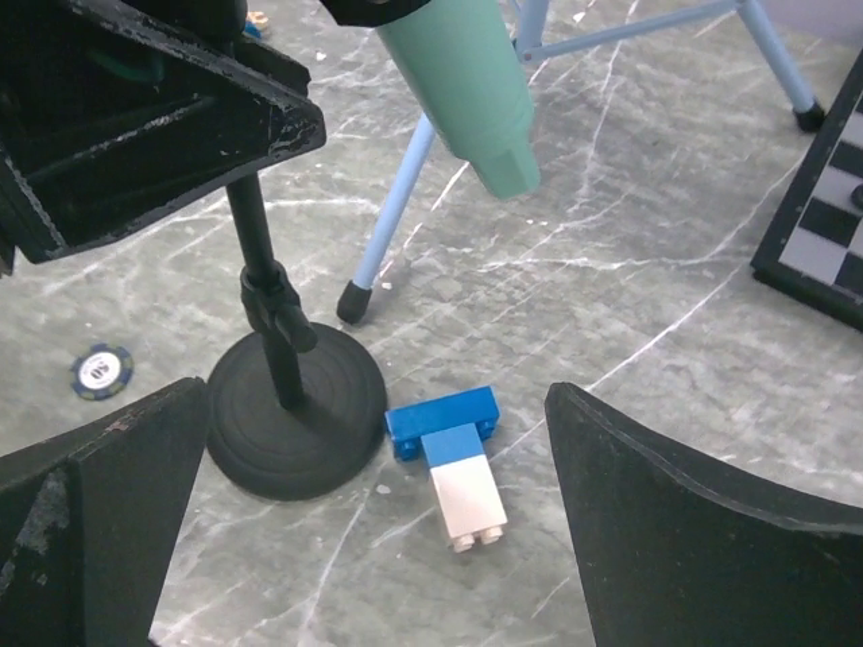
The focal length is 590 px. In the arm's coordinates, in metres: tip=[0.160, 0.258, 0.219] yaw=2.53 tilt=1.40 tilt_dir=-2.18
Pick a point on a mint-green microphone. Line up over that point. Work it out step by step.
Mint-green microphone: pixel (447, 43)
Spot straight below the gripper: (401, 540)
Error right in the picture ~ 0.021 m
Error up in the picture ~ 0.085 m
Picture right, in the arm's axes = (cos(yaw), sin(yaw)) = (cos(2.53), sin(2.53)) = (-0.819, 0.574)
Picture up, in the arm's axes = (-sin(yaw), cos(yaw)) = (-0.574, -0.819)
Move = error right * picture right + error up * picture up = 0.021 * (-0.819, 0.574) + 0.085 * (-0.574, -0.819) = (-0.066, -0.058) m
Target = tip + move = (0.160, 0.258) + (-0.066, -0.058) = (0.094, 0.200) m
Length of the move = sqrt((-0.066)**2 + (-0.058)**2) = 0.088 m
Lined up before moving (within 0.02 m)? 0.088 >= 0.02, so no
